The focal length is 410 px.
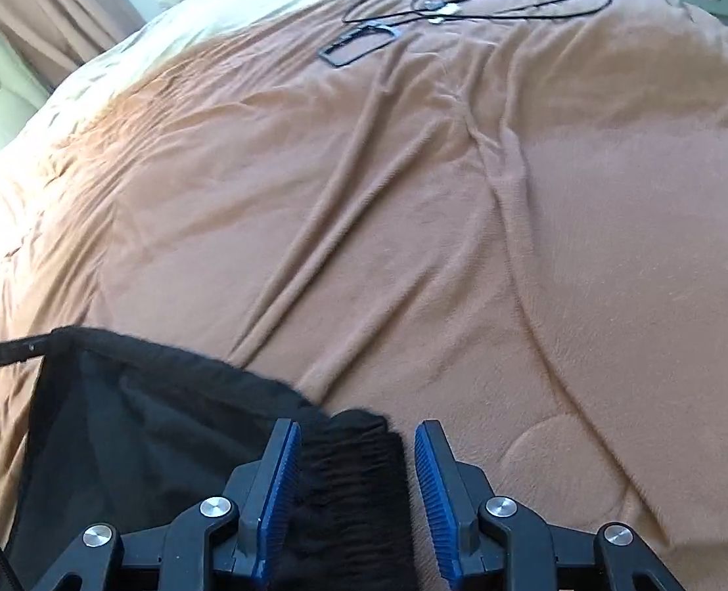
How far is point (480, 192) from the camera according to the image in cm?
23.0

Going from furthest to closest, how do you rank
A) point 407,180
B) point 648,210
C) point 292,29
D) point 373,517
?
point 292,29 > point 407,180 > point 648,210 > point 373,517

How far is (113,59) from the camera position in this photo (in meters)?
0.873

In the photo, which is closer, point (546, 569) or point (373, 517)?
point (546, 569)

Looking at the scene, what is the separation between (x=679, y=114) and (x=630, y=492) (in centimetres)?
23.9

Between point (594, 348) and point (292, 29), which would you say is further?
point (292, 29)

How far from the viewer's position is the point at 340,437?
0.137 metres

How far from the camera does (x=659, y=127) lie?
204mm

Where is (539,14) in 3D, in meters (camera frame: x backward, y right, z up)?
(-0.296, 0.160, 0.265)

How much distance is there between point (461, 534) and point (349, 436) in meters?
0.073

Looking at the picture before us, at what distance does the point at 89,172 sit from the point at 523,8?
0.655 m

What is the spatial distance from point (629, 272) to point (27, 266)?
27.19 inches

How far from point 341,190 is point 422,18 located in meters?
0.270

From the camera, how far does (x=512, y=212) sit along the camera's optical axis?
0.696 ft

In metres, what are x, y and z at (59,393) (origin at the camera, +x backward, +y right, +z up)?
(-0.237, -0.221, -0.065)

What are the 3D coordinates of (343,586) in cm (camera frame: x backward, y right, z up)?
(-10.7, -0.6, -9.1)

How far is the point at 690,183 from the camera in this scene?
17.9cm

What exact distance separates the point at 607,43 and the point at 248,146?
31.8 cm

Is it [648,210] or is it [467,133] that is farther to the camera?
[467,133]

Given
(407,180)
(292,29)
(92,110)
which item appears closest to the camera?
(407,180)

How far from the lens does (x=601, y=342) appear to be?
15.9cm

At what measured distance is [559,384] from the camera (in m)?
0.159

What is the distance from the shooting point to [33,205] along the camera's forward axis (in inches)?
25.17
